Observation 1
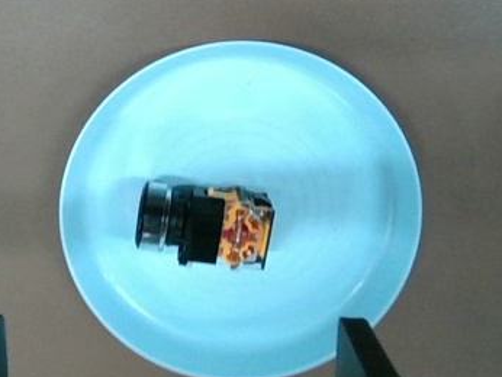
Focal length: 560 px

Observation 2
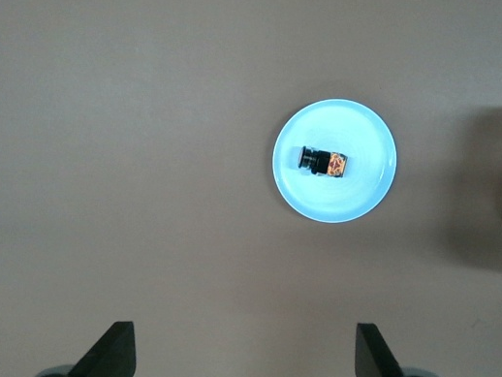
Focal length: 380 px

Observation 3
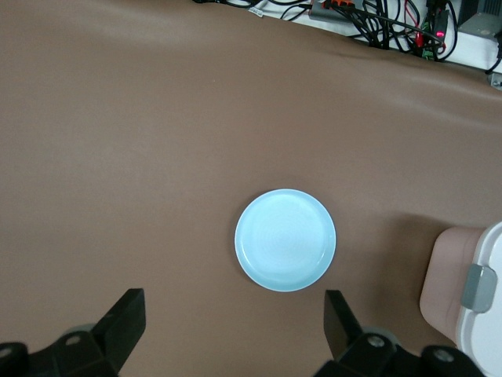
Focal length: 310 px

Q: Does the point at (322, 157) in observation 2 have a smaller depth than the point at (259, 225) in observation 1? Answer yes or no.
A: no
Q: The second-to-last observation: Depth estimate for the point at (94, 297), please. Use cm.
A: 63.7 cm
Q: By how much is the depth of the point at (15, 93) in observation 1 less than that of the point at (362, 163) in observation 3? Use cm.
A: 30.6 cm
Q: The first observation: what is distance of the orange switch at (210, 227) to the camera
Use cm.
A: 27.8 cm
